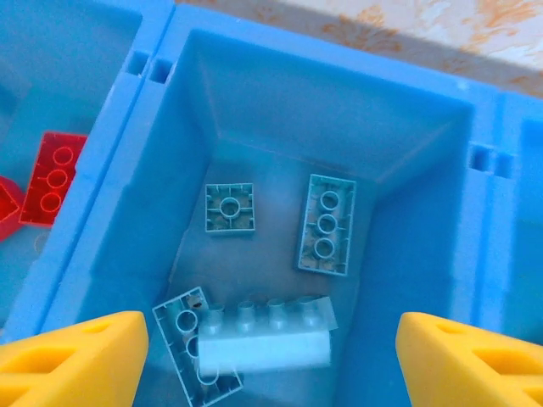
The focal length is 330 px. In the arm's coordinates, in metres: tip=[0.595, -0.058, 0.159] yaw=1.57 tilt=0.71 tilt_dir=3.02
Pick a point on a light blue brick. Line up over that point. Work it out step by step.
Light blue brick: pixel (277, 335)
Spot straight below the gripper: (256, 310)
Error right in the picture ≈ 0.010 m
Error up in the picture ≈ -0.012 m
Picture right, in the arm's axes = (cos(yaw), sin(yaw)) = (cos(1.57), sin(1.57)) = (0.001, 1.000)
Picture up, in the arm's axes = (-sin(yaw), cos(yaw)) = (-1.000, 0.001)
Move = error right × picture right + error up × picture up = 0.010 × (0.001, 1.000) + (-0.012) × (-1.000, 0.001) = (0.012, 0.010) m
New position = tip + move = (0.595, -0.058) + (0.012, 0.010) = (0.607, -0.048) m
Length of the move = √(0.012² + 0.010²) = 0.016 m
Lined up already (within 0.02 m)? 0.016 < 0.02, so yes
